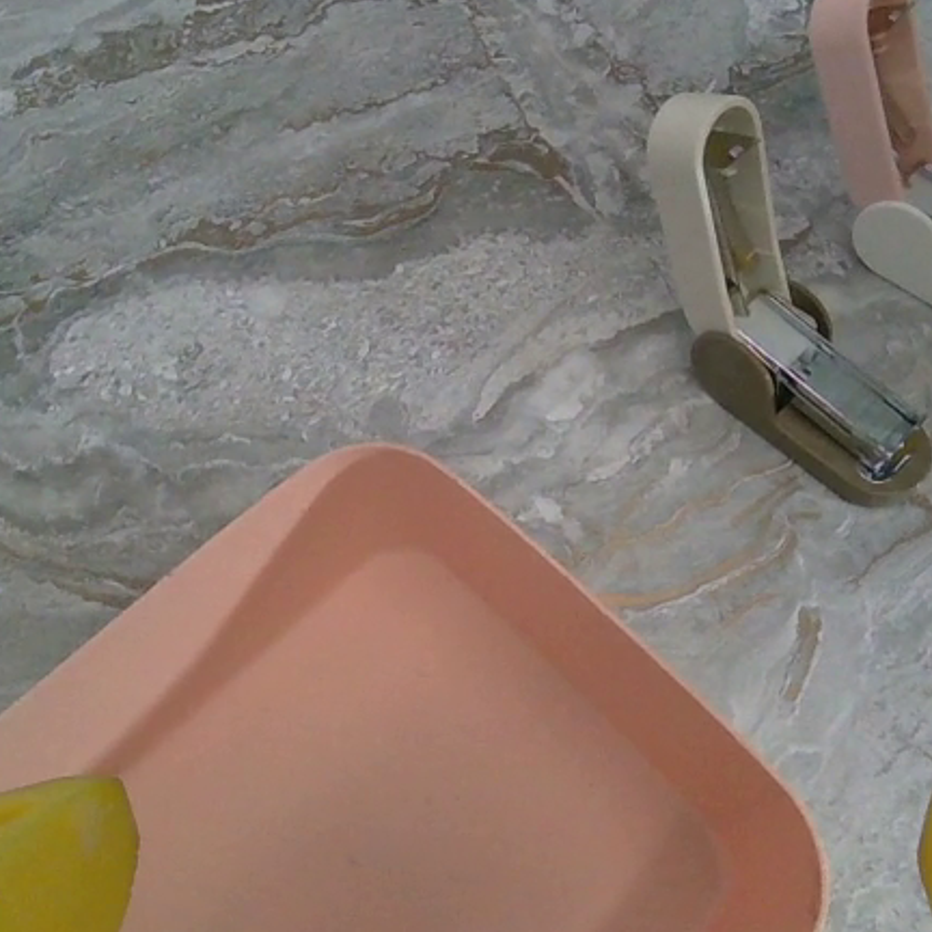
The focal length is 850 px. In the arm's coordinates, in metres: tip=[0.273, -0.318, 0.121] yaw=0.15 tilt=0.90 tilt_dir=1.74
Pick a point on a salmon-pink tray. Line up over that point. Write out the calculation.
Salmon-pink tray: at (439, 721)
Where the gripper would land: (538, 874)
Error right in the image ≈ -0.022 m
Error up in the image ≈ 0.033 m
Image right, in the arm's axes = (cos(yaw), sin(yaw)) = (cos(0.15), sin(0.15)) = (0.989, 0.149)
Image up, in the arm's axes = (-sin(yaw), cos(yaw)) = (-0.149, 0.989)
Move = error right × image right + error up × image up = -0.022 × (0.989, 0.149) + 0.033 × (-0.149, 0.989) = (-0.027, 0.029) m
Goal = tip + move = (0.273, -0.318) + (-0.027, 0.029) = (0.246, -0.289) m
Distance to move = √((-0.027)² + 0.029²) = 0.040 m
Lined up before moving (within 0.02 m)? 0.040 ≥ 0.02, so no
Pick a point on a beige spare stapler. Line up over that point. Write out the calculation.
Beige spare stapler: at (784, 335)
Where the gripper would land: (538, 874)
Error right in the image ≈ 0.064 m
Error up in the image ≈ 0.124 m
Image right, in the arm's axes = (cos(yaw), sin(yaw)) = (cos(0.15), sin(0.15)) = (0.989, 0.149)
Image up, in the arm's axes = (-sin(yaw), cos(yaw)) = (-0.149, 0.989)
Move = error right × image right + error up × image up = 0.064 × (0.989, 0.149) + 0.124 × (-0.149, 0.989) = (0.045, 0.132) m
Goal = tip + move = (0.273, -0.318) + (0.045, 0.132) = (0.318, -0.186) m
Distance to move = √(0.045² + 0.132²) = 0.139 m
Lined up before moving (within 0.02 m)? 0.139 ≥ 0.02, so no
